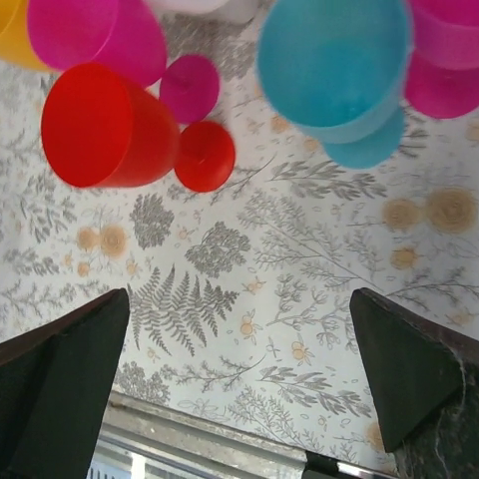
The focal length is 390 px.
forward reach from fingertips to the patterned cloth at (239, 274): 0.154 m
